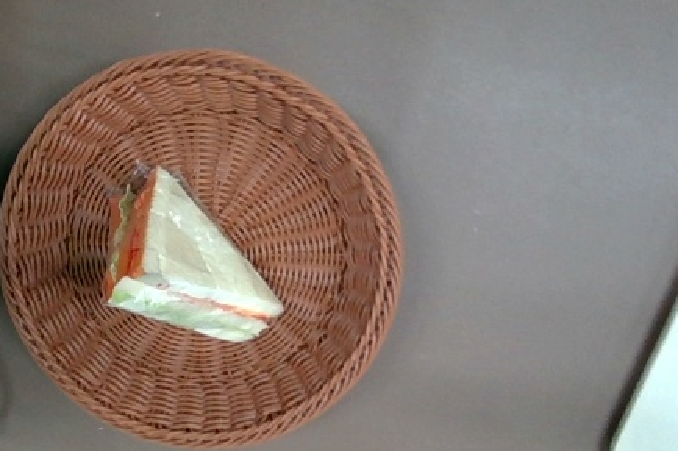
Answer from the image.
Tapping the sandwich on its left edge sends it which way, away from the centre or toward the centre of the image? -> Toward the centre.
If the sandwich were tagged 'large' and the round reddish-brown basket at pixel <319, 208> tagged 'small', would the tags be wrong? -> Yes.
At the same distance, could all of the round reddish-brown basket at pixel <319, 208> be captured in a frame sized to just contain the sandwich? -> No.
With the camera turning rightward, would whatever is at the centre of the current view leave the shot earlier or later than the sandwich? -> Later.
